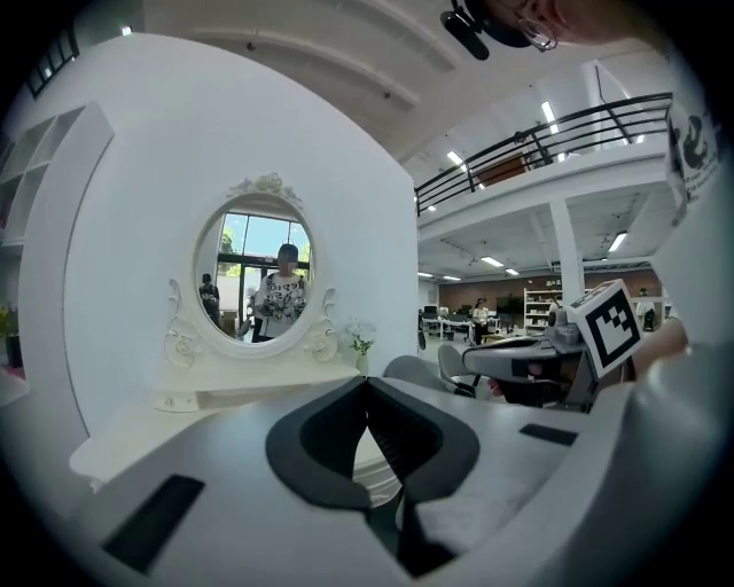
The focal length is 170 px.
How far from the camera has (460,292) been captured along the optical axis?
14.995 ft

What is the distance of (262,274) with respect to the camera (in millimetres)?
570

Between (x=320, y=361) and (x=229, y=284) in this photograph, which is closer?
(x=229, y=284)

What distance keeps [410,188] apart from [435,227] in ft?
7.725

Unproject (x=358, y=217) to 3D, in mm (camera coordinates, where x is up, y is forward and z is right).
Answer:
(378, 810, -40)

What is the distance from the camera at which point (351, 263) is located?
0.782 m

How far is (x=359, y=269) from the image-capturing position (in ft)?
2.654

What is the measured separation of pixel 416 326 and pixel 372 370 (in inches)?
16.41

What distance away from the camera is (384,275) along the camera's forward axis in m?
0.907

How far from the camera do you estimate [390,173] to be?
96.4 cm

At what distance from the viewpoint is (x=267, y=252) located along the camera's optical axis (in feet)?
1.902

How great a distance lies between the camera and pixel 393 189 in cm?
97.6

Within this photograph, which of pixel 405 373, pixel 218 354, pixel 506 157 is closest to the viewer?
pixel 218 354

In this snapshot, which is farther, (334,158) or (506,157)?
(506,157)

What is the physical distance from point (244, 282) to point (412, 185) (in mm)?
1186

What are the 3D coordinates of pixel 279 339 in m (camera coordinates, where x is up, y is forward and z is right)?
(-0.169, 0.583, -0.318)

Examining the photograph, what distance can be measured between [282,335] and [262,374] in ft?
0.540
